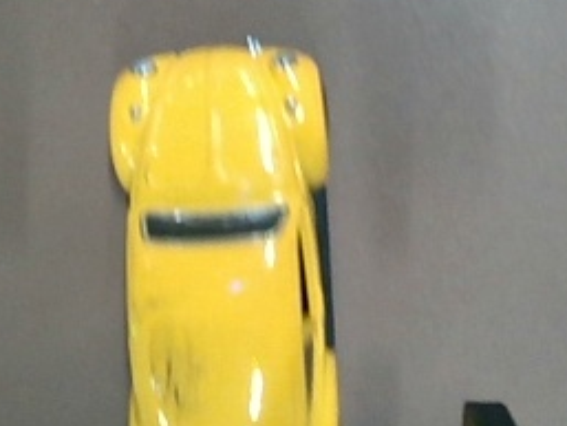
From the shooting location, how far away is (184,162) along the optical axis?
172mm

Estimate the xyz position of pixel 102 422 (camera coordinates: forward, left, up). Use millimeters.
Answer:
(206, 42, -48)

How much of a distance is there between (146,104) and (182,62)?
0.011m

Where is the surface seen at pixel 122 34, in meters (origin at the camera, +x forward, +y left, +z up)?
(0.194, 0.037, 0.042)

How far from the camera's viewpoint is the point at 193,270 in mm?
169

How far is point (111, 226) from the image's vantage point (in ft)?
0.658

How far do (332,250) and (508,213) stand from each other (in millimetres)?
41

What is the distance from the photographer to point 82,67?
0.195 metres

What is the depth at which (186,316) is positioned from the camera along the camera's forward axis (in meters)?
0.170

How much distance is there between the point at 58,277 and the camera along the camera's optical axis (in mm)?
202

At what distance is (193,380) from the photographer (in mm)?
171

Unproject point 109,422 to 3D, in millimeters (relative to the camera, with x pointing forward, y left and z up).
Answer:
(206, 41, -48)

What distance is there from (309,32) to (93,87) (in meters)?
0.052

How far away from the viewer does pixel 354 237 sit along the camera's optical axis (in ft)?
0.655

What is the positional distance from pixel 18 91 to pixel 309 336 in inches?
3.43

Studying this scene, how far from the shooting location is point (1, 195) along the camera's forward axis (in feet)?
0.654

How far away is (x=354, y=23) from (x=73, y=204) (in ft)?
0.253

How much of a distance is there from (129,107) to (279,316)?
5.3 cm
